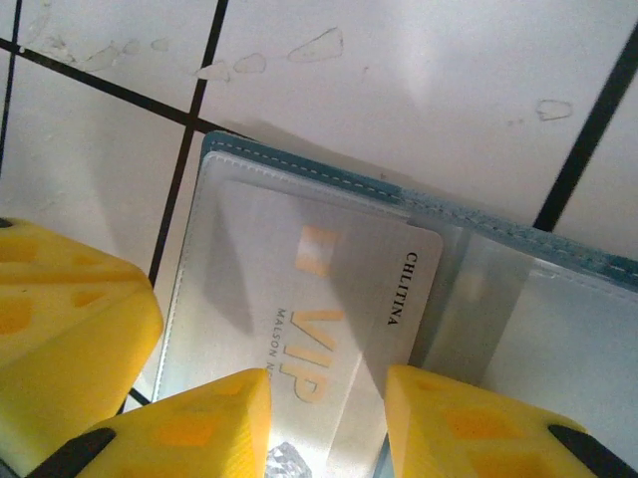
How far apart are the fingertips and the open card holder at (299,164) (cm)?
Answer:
5.5
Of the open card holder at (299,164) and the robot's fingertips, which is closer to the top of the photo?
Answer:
the open card holder at (299,164)
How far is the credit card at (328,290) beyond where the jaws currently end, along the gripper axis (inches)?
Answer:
0.4
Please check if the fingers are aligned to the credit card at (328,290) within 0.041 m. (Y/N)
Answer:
Y
